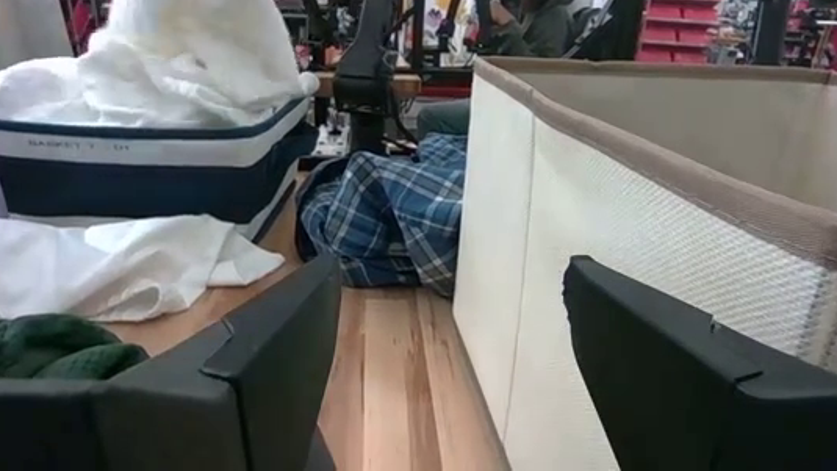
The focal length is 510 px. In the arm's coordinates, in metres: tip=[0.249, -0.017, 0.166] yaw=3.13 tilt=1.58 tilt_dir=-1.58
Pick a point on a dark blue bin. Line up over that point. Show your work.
Dark blue bin: pixel (143, 165)
Where the gripper would land: below the image
Gap right in the image: about -0.257 m
Gap up in the image: about 0.349 m
Image right, in the arm's axes = (cos(yaw), sin(yaw)) = (cos(3.13), sin(3.13)) = (-1.000, 0.012)
Image up, in the arm's axes = (-sin(yaw), cos(yaw)) = (-0.012, -1.000)
Move = gap right * image right + gap up * image up = -0.257 * (-1.000, 0.012) + 0.349 * (-0.012, -1.000) = (0.253, -0.352) m
Target = tip + move = (0.249, -0.017) + (0.253, -0.352) = (0.502, -0.369) m
Length of the move = sqrt(0.253^2 + (-0.352)^2) = 0.433 m
Lined up before moving (within 0.02 m)? 0.433 >= 0.02, so no
